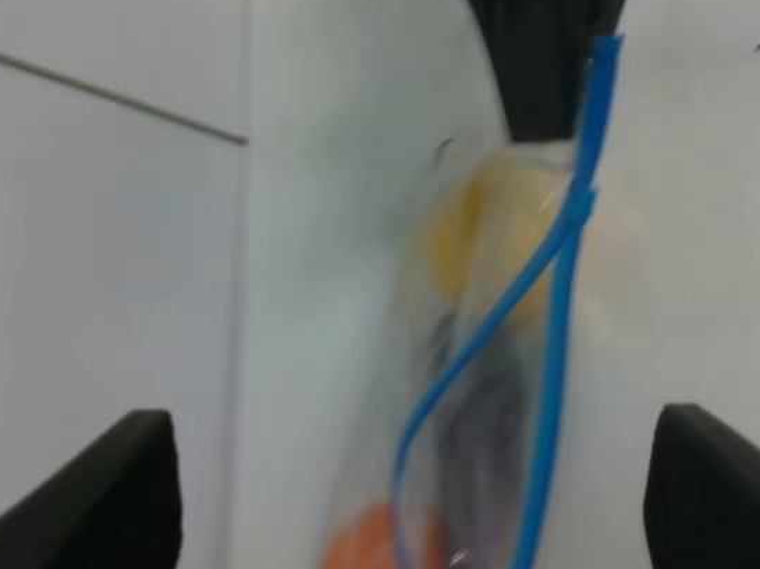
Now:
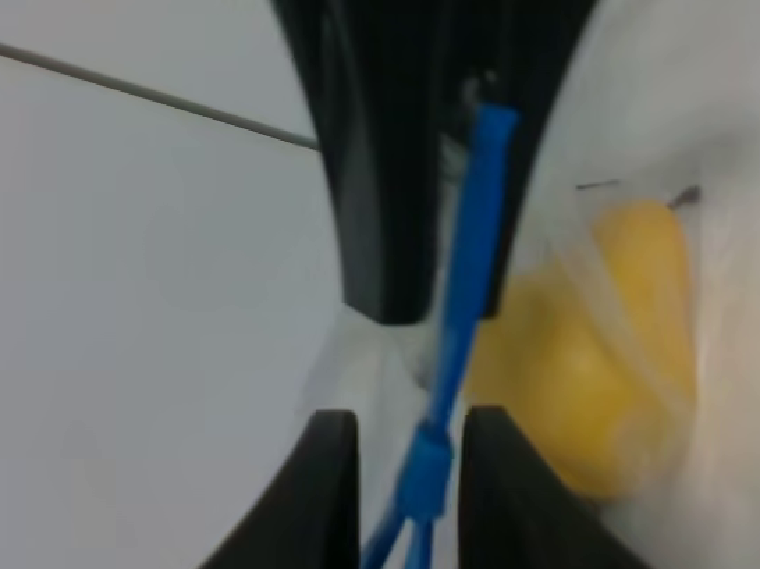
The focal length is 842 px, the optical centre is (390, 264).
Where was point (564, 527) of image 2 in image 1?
on the gripper
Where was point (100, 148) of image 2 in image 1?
[25, 59]
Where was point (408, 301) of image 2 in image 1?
moved
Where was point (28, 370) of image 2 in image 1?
out of view
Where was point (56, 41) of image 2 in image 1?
out of view
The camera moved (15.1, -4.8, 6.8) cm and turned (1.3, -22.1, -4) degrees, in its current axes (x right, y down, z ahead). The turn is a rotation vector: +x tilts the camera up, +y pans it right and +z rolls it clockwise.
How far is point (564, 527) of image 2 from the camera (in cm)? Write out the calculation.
Same point in image 1: it moves with the camera, so can't triangulate
Depth ≈ 8.8 cm
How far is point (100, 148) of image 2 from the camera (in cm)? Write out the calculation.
Same point in image 1: (25, 59)
Lens distortion: small
Without the rotation = (25, 59) rotated by (-1.3, 22.1, 4) degrees = (384, 83)
Parallax in x = 384 - 100 = 284 px
Pixels from centre = 384 - 390 = -6 px
Depth = (focal length · move right - pixels from centre · move ahead) / parallax = (842 · 15.1 - (-6) · 6.8) / 284 = (12714.2 - (-40.8)) / 284 = 12755 / 284 = 44.9 cm
